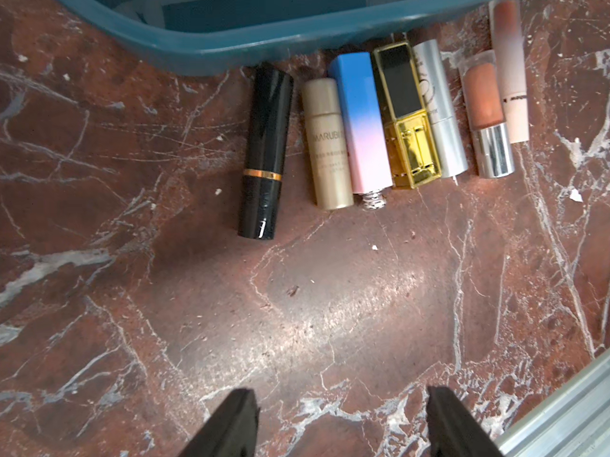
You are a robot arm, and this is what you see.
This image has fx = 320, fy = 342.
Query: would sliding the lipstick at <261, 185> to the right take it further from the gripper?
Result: no
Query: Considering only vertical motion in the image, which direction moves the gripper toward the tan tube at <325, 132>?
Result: up
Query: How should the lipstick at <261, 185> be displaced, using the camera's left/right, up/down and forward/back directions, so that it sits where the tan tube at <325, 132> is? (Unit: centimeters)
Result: right: 3.1, up: 2.8 and forward: 1.1
